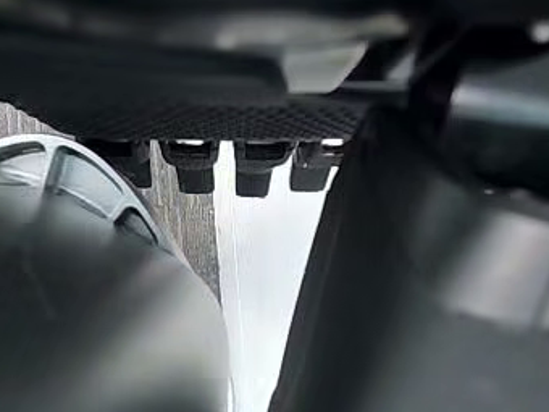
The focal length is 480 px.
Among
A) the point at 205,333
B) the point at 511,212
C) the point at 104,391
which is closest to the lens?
the point at 511,212

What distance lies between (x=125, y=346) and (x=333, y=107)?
0.252 ft

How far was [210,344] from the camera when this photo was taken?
14.6 cm

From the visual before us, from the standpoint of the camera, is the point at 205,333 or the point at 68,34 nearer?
the point at 68,34

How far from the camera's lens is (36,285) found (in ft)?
0.35

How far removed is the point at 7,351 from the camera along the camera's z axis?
0.09 metres

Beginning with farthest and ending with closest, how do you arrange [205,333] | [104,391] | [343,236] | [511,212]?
[205,333], [104,391], [343,236], [511,212]

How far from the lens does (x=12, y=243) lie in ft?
0.38

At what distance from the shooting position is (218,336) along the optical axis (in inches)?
6.47

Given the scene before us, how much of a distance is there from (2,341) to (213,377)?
0.06 meters

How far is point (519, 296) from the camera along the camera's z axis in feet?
0.15

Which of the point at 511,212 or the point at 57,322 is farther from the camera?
the point at 57,322

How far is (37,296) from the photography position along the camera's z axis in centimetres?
10.5

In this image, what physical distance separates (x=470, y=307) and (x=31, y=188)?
0.14 m

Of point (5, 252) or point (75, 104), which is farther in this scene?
point (5, 252)

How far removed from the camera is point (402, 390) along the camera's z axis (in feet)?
0.20

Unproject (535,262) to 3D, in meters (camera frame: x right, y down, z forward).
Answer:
(0.024, 0.005, 0.046)

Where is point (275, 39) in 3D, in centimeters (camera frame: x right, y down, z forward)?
(0.0, -1.7, 5.3)

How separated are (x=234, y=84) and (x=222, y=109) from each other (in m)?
0.01

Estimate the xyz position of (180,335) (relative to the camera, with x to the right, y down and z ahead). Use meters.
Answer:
(-0.026, 0.036, 0.129)

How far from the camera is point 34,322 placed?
3.86 inches

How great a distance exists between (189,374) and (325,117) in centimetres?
7.7

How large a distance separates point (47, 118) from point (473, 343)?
0.07m
